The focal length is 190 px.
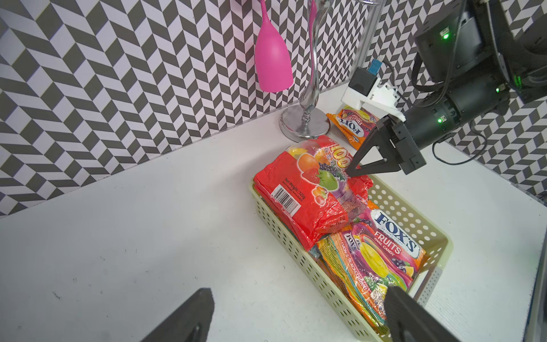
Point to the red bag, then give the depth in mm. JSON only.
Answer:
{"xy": [302, 189], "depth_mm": 302}

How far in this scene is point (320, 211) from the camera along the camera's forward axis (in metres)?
0.285

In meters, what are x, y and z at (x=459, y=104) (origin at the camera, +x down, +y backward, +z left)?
(-0.087, -0.229, -0.204)

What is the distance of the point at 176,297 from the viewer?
0.295 m

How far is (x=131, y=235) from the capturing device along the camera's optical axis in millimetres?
343

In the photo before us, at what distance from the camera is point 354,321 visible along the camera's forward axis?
25.6 cm

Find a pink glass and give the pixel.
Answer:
(272, 59)

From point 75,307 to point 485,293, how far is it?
0.678 metres

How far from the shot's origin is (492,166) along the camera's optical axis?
1.974 ft

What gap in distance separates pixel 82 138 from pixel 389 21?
0.905 m

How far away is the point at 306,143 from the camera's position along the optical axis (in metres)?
0.360

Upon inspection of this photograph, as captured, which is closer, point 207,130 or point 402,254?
point 402,254

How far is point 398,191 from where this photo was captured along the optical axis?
463mm

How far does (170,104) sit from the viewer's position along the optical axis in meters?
0.406

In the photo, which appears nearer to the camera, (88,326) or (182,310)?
(182,310)

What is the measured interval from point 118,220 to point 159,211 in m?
0.070

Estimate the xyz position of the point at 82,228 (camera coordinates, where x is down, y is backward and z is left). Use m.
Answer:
(0.078, -0.343, 0.369)

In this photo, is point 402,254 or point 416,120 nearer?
point 416,120

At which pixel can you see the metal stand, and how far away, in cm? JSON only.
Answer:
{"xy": [304, 123], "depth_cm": 55.3}

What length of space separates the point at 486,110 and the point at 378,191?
0.196 metres
